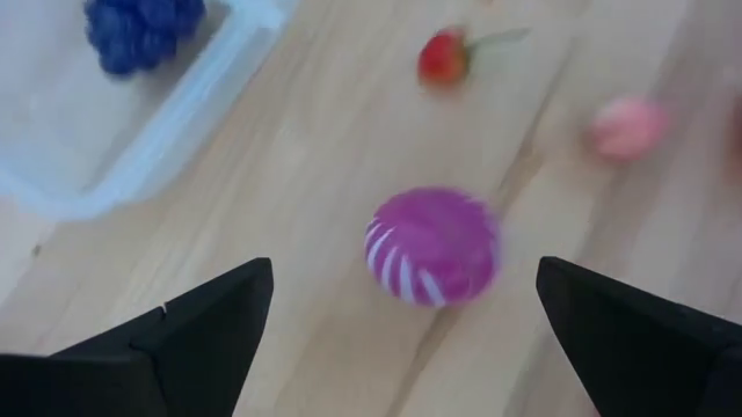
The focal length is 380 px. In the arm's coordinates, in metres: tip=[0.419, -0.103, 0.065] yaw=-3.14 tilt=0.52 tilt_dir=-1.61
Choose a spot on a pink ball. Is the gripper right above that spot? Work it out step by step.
Pink ball: at (431, 232)
Going straight down, the gripper lands at: (400, 277)
Offset right in the image ≈ 0.012 m
Offset up in the image ≈ 0.017 m
Image right, in the arm's axes = (cos(yaw), sin(yaw)) = (cos(-3.14), sin(-3.14)) = (-1.000, -0.002)
Image up, in the arm's axes = (-sin(yaw), cos(yaw)) = (0.002, -1.000)
Move = offset right × image right + offset up × image up = 0.012 × (-1.000, -0.002) + 0.017 × (0.002, -1.000) = (-0.012, -0.017) m
New position = tip + move = (0.419, -0.103) + (-0.012, -0.017) = (0.407, -0.120) m
Length of the move = √((-0.012)² + (-0.017)²) = 0.021 m
Lined up (within 0.02 m)? 0.021 ≥ 0.02, so no
